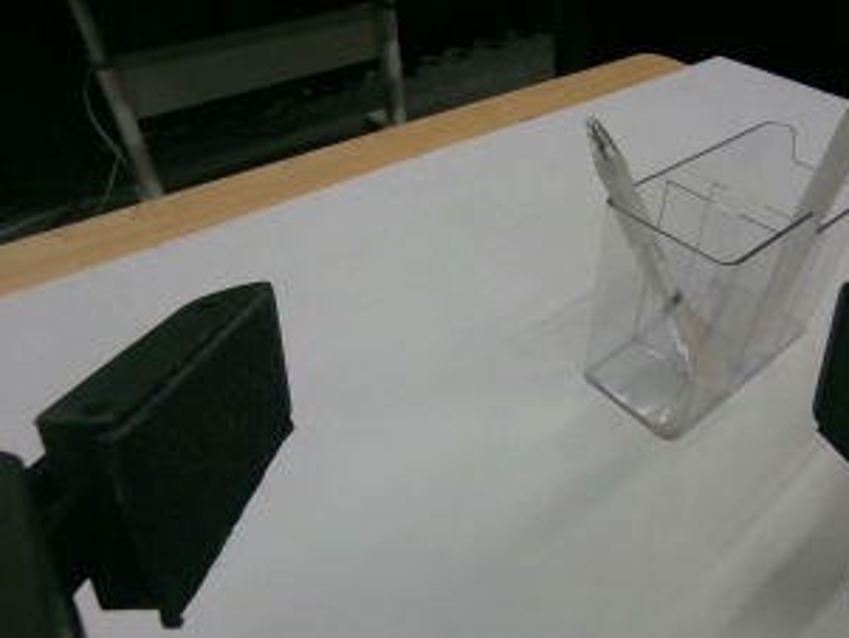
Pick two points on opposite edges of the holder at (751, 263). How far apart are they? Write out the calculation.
True span ≈ 15.3 cm
Opposite edges: (602, 389), (795, 161)
Span in the image = √((795 - 602)² + (389 - 161)²) = 299 px
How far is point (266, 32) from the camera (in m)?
1.635
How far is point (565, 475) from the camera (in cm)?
27.4
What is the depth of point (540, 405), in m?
0.305
